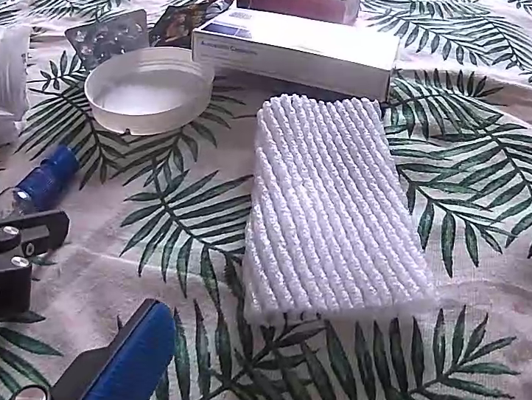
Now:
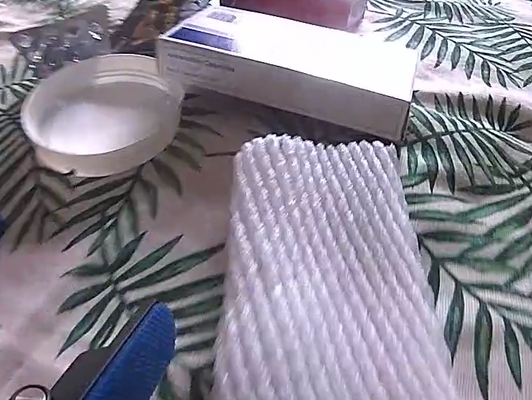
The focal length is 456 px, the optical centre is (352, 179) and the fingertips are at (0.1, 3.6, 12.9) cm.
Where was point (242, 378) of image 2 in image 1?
[265, 245]
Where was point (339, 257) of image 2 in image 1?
[335, 172]
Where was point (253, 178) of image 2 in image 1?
[271, 123]
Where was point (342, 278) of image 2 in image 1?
[337, 186]
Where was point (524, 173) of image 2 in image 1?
[487, 126]
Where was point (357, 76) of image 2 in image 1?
[349, 54]
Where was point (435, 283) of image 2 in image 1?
[411, 198]
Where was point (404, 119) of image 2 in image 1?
[386, 85]
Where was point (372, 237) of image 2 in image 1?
[360, 160]
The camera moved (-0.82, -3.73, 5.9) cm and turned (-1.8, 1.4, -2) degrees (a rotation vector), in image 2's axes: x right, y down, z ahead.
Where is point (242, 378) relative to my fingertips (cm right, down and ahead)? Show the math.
Same point in image 1: (265, 245)
Lens distortion: too large to triangulate
Estimated depth ≈ 12.1 cm
Right of the camera ≈ -3.2 cm
Down from the camera ≈ 5.8 cm
From the fingertips = (right, down, depth) − fingertips = (-3.2, 5.8, 12.1) − (0.1, 3.6, 12.9) = (-3.3, 2.2, -0.8) cm
Between the fingers? no
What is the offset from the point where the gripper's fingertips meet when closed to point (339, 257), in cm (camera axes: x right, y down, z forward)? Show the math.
Same point in image 1: (335, 172)
Lens distortion: small
With the camera's turn undone = (335, 172) rotated by (1.8, -1.4, 2) degrees = (324, 157)
Disparity in y = 157 − 257 = -100 px
Pixels from centre = 157 − 179 = -22 px
Depth = (focal length × move down − pixels from centre × move ahead) / disparity = (456 × (-3.73) − (-22) × 5.9) / (-100) = (-1700.88 − (-129.8)) / (-100) = -1571.08 / (-100) = 15.7 cm
Right of the camera = (x − centre x) × depth / focal length = (339 − 352) × 15.7 / 456 = -0.4 cm
Down from the camera = (y − centre y) × depth / focal length = (257 − 179) × 15.7 / 456 = 2.7 cm
From the fingertips = (right, down, depth) − fingertips = (-0.4, 2.7, 15.7) − (0.1, 3.6, 12.9) = (-0.5, -0.9, 2.8) cm
Between the fingers? no
